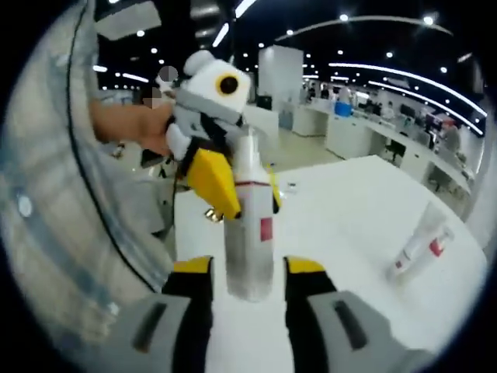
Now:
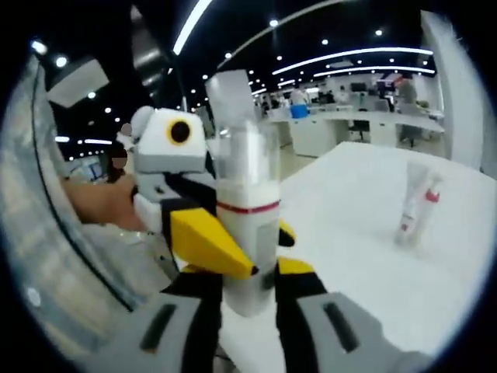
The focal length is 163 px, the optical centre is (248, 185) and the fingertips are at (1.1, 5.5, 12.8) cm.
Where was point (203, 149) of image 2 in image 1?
[241, 107]
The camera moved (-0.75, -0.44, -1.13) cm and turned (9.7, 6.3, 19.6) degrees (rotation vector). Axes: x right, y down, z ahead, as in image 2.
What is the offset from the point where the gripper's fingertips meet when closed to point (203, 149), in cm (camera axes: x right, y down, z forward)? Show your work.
Match in image 1: (241, 107)
Lens distortion: too large to triangulate
Depth by eye ≈ 15.4 cm
Right of the camera ≈ -4.5 cm
Down from the camera ≈ -3.5 cm
Offset = (right, down, depth) − fingertips = (-4.5, -3.5, 15.4) − (1.1, 5.5, 12.8) = (-5.6, -9.0, 2.6) cm
Between the fingers? no
